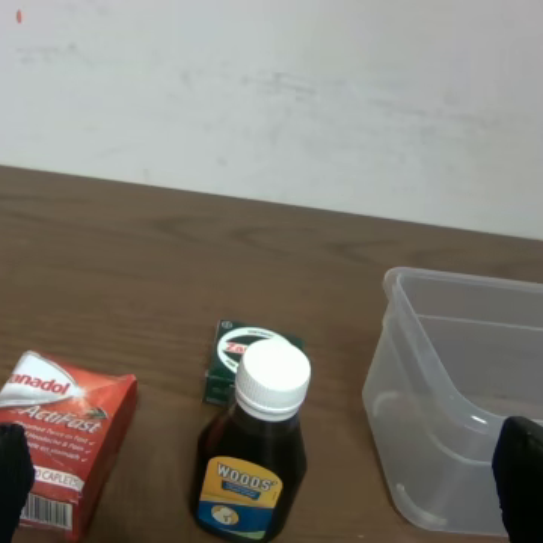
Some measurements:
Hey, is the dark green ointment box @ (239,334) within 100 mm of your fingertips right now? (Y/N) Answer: N.
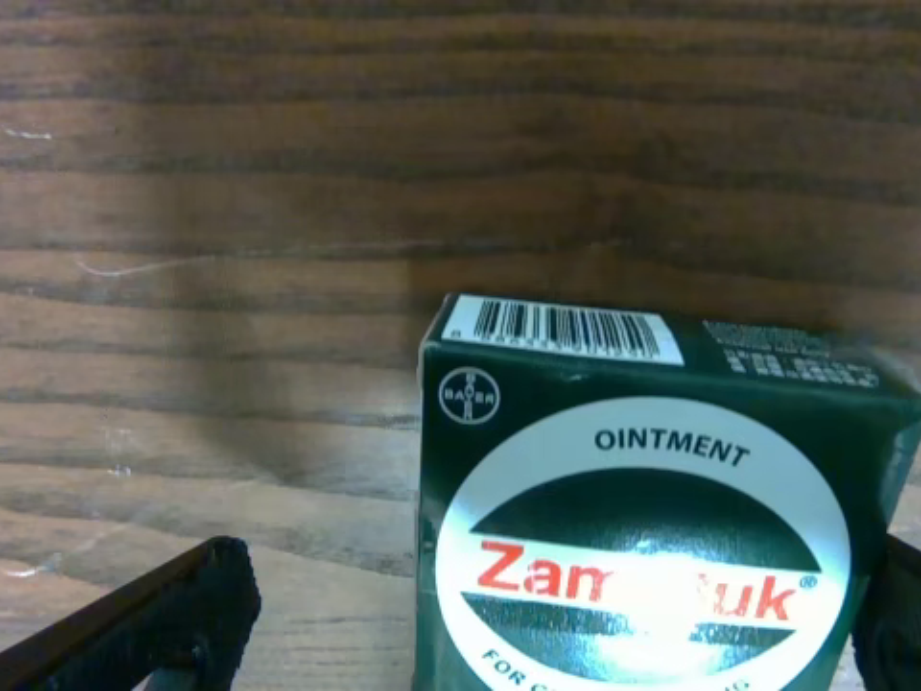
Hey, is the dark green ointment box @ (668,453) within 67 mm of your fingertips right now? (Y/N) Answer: Y.
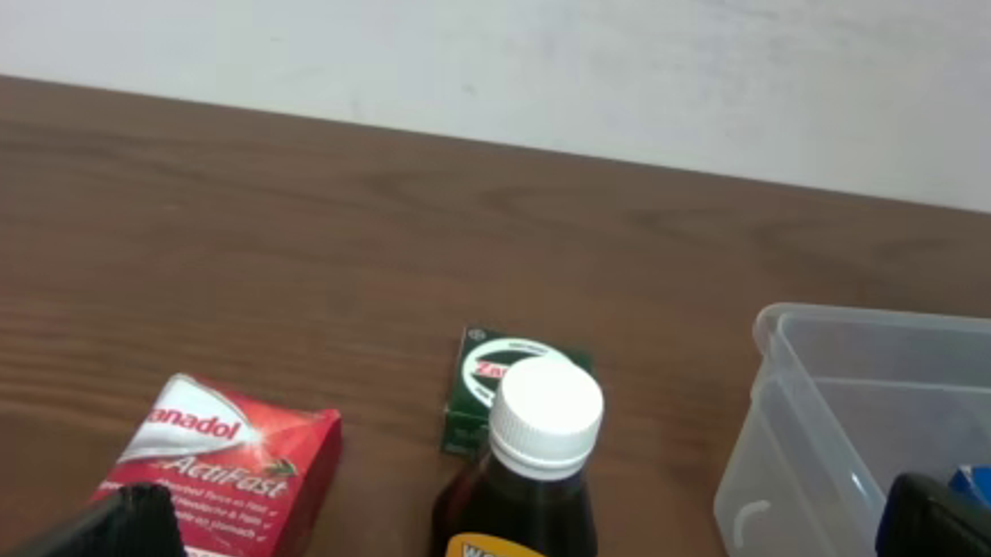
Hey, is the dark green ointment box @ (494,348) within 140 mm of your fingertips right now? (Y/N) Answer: N.
